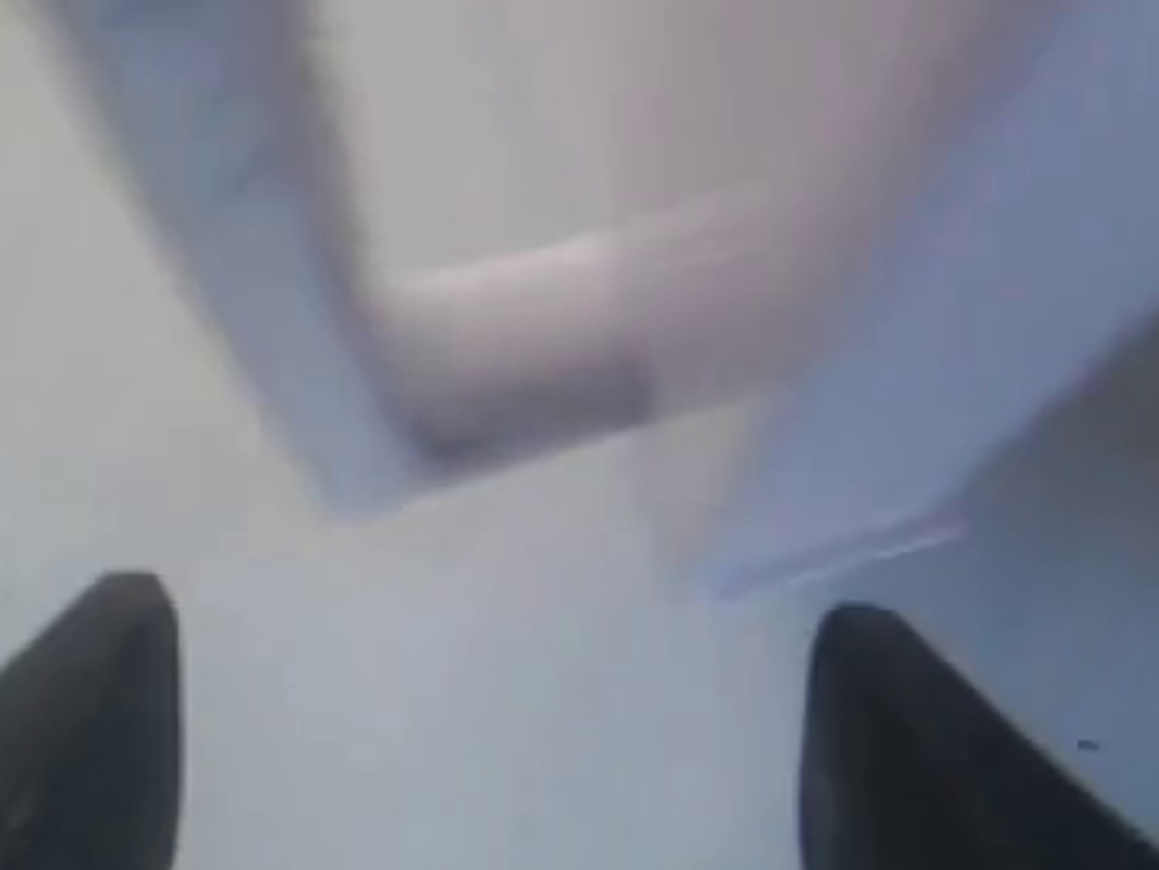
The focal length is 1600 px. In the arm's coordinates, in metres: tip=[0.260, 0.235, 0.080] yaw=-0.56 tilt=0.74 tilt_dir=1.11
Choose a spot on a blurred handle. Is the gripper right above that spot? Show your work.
Blurred handle: pixel (508, 342)
Spot straight below the gripper: (544, 797)
Error right in the image ≈ -0.005 m
Error up in the image ≈ 0.059 m
Image right, in the arm's axes = (cos(yaw), sin(yaw)) = (cos(-0.56), sin(-0.56)) = (0.847, -0.531)
Image up, in the arm's axes = (-sin(yaw), cos(yaw)) = (0.531, 0.847)
Move = error right × image right + error up × image up = -0.005 × (0.847, -0.531) + 0.059 × (0.531, 0.847) = (0.027, 0.053) m
Goal = tip + move = (0.260, 0.235) + (0.027, 0.053) = (0.287, 0.288) m
Length of the move = √(0.027² + 0.053²) = 0.059 m
Lined up (within 0.02 m)? 0.059 ≥ 0.02, so no
